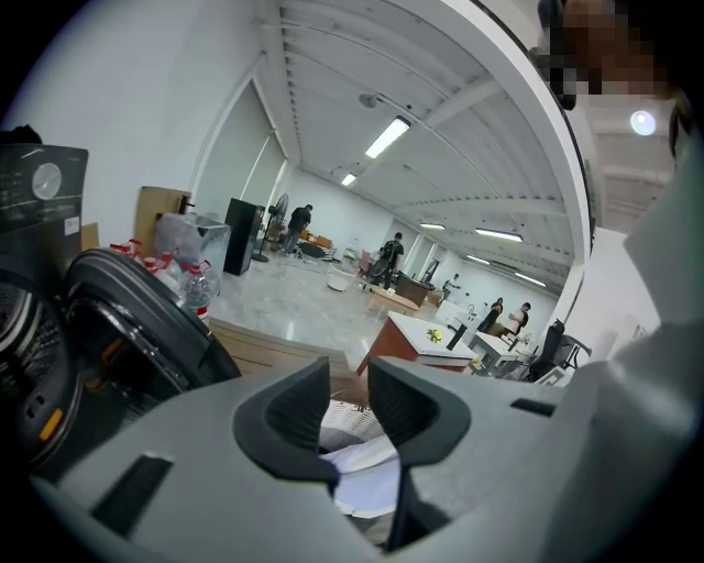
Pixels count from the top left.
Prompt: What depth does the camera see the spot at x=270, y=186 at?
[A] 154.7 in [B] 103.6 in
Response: [A] 154.7 in

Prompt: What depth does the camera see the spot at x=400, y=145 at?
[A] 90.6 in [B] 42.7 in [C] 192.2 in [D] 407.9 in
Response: [A] 90.6 in

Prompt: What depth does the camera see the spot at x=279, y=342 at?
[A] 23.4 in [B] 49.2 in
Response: [B] 49.2 in

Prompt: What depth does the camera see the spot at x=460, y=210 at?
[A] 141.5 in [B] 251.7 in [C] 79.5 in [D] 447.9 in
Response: [A] 141.5 in

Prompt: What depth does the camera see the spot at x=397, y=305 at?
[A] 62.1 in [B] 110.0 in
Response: [B] 110.0 in

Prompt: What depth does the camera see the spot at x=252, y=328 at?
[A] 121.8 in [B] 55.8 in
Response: [B] 55.8 in

